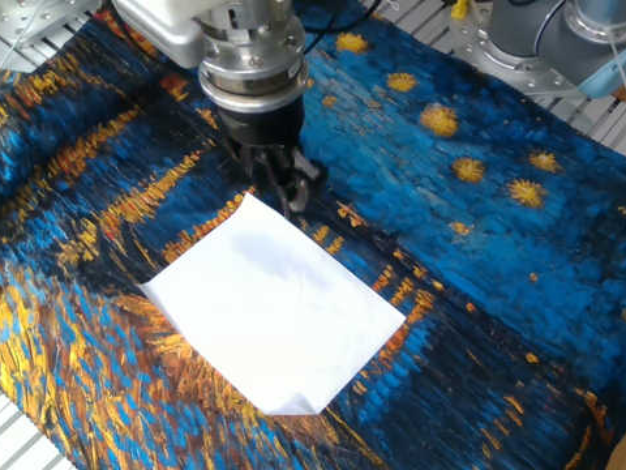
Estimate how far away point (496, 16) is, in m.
0.967
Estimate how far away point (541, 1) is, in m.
0.897
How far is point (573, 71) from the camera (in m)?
0.896
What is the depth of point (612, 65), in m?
0.848
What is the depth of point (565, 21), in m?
0.858
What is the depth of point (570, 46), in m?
0.868
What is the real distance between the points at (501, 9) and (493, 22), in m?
0.040
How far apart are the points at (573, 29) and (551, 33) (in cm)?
5.8
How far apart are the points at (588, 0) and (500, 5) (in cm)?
18.2
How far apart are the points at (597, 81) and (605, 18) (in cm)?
9.6
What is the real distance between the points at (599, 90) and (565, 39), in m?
0.089
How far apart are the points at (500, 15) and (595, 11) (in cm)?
19.2
